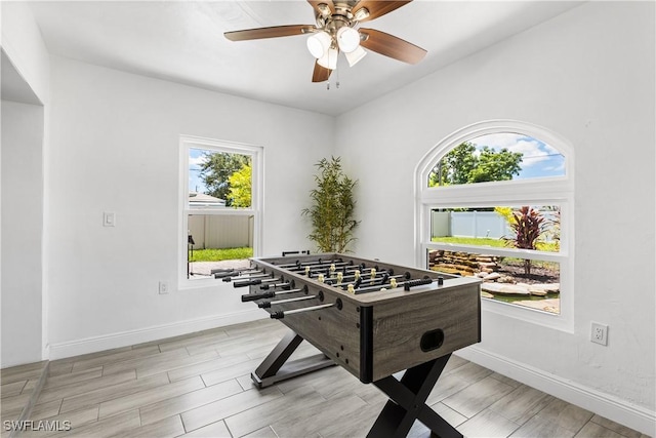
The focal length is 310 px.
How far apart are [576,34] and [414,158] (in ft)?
4.77

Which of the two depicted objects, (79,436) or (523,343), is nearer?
(79,436)

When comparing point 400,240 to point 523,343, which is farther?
point 400,240

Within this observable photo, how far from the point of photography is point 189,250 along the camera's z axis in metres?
3.36

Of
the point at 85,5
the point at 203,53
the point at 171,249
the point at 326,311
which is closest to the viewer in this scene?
the point at 326,311

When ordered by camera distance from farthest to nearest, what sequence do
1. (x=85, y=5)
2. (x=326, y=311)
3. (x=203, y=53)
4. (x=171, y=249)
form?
(x=171, y=249) > (x=203, y=53) > (x=85, y=5) > (x=326, y=311)

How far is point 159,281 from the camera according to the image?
3.10 metres

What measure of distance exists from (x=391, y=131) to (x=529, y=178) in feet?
4.88

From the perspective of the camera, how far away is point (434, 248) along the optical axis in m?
3.05

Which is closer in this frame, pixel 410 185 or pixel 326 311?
pixel 326 311

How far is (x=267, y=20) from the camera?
84.4 inches

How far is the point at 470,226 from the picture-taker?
109 inches

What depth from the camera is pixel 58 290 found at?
2.68m

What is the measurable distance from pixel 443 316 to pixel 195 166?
297cm

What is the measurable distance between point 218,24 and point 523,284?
2983 millimetres

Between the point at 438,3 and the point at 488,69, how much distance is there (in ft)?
2.65

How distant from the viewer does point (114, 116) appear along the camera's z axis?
289 cm

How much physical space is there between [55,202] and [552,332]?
4.01m

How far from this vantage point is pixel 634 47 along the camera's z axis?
178 centimetres

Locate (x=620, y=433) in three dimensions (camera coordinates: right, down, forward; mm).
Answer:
(1632, 1194, 1732)

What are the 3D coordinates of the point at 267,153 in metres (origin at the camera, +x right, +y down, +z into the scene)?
(-0.74, -0.80, 3.77)

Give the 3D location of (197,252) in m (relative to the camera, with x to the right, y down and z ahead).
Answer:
(-1.44, 0.37, 3.42)

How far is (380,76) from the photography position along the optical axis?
302cm
